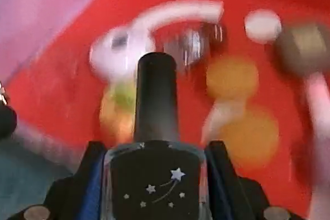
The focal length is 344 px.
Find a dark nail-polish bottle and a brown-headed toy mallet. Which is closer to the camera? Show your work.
Dark nail-polish bottle: pixel (157, 179), depth ≈ 10.1 cm
Brown-headed toy mallet: pixel (310, 48), depth ≈ 22.8 cm
Compare the depths: 10.1 < 22.8
Closer to the camera: dark nail-polish bottle
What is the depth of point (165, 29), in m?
0.30
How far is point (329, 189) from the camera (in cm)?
17.6
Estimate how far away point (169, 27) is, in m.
0.30
